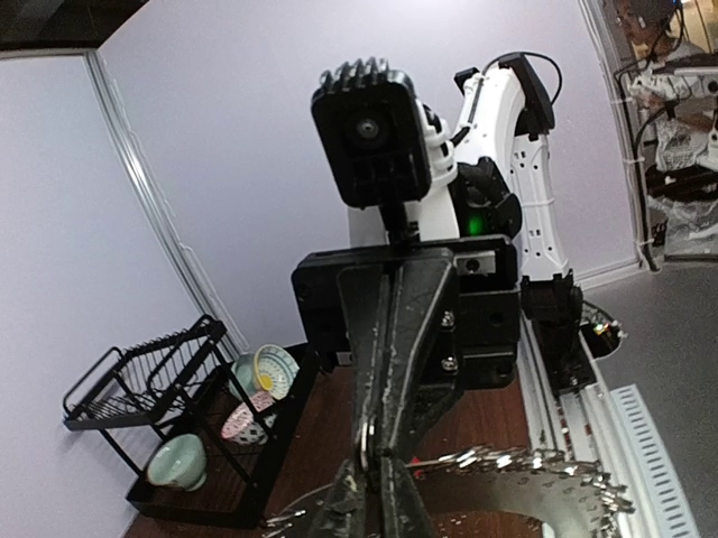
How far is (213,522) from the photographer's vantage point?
0.45m

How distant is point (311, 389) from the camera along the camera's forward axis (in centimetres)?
73.8

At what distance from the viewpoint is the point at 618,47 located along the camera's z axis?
1.573 feet

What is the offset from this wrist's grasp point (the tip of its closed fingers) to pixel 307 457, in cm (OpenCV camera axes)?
(-10.2, 23.7, 46.9)

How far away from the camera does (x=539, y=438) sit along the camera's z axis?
42.9cm

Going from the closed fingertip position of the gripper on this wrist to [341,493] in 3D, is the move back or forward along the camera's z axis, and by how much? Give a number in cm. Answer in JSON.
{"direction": "back", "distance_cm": 2.1}

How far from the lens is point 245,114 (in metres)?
0.69

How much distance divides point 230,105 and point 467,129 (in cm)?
56.7

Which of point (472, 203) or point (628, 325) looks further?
point (628, 325)

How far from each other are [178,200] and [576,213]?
2.877 feet

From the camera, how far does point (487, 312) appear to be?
0.16 m

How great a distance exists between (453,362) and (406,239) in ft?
0.19

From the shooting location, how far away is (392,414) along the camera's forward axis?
0.10 m

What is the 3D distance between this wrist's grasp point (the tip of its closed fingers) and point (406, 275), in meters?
0.07

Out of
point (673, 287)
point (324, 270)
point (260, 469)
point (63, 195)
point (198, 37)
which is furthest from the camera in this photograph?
point (198, 37)

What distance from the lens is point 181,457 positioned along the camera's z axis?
551 millimetres

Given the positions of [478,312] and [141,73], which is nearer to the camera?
[478,312]

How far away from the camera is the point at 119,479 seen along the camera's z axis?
21.33 inches

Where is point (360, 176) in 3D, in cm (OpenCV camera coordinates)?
(-0.3, -3.7, 13.2)

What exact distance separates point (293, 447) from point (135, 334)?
424 mm

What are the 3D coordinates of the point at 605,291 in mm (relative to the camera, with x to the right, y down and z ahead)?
(450, 23, 627)

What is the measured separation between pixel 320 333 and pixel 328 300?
20 millimetres

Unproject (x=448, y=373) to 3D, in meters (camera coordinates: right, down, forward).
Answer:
(0.032, 0.038, 0.148)

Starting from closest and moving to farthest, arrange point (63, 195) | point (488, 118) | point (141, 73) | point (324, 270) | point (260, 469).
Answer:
point (324, 270)
point (488, 118)
point (260, 469)
point (63, 195)
point (141, 73)

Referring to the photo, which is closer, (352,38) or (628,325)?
(628,325)

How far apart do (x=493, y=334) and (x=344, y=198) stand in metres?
0.09

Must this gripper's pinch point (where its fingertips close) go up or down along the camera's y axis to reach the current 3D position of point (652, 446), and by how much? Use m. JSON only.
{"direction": "down", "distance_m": 0.144}
